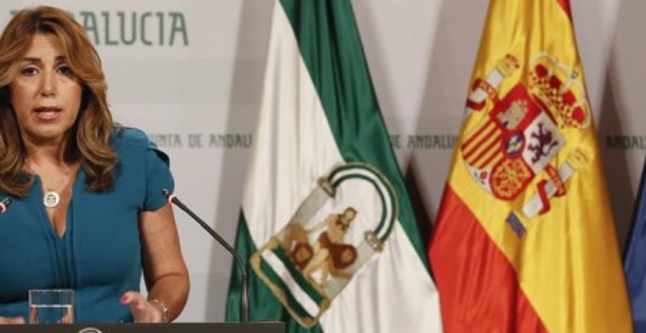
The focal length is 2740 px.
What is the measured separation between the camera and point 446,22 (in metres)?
11.0

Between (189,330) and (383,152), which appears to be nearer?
(189,330)

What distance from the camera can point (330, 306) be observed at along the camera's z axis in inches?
409

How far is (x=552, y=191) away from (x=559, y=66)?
1.56 ft

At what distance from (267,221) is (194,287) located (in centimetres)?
76

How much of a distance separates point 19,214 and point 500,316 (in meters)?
5.05

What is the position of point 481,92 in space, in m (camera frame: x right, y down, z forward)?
(0.60, -0.28, 10.40)

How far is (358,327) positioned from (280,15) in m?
1.22

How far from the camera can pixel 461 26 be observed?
1104 centimetres

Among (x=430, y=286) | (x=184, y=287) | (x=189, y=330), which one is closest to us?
(x=189, y=330)

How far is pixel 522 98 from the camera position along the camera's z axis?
34.1 feet

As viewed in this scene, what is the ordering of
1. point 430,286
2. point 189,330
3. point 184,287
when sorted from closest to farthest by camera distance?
point 189,330 < point 184,287 < point 430,286

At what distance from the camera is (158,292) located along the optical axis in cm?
572

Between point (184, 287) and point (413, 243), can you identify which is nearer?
point (184, 287)

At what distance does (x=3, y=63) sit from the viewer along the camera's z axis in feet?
17.9

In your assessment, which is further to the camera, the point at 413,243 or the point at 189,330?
the point at 413,243

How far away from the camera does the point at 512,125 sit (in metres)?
10.4

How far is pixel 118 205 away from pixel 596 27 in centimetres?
576

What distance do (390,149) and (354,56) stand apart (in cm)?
38

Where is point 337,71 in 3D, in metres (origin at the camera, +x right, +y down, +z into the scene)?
(0.05, -0.36, 10.43)

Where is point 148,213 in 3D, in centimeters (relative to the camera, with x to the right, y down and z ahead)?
(-37, 10, 574)

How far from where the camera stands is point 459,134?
1057 centimetres

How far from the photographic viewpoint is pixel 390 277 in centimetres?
1036
